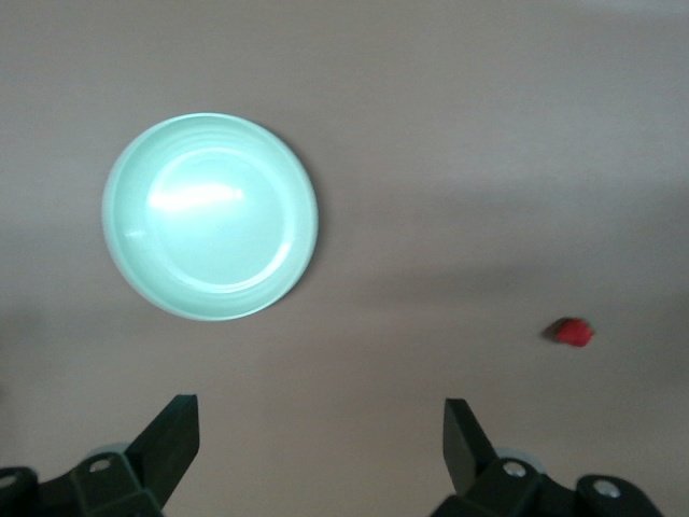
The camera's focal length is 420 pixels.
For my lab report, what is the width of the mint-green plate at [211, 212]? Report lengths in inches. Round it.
8in.

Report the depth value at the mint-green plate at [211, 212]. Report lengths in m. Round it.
0.42m.

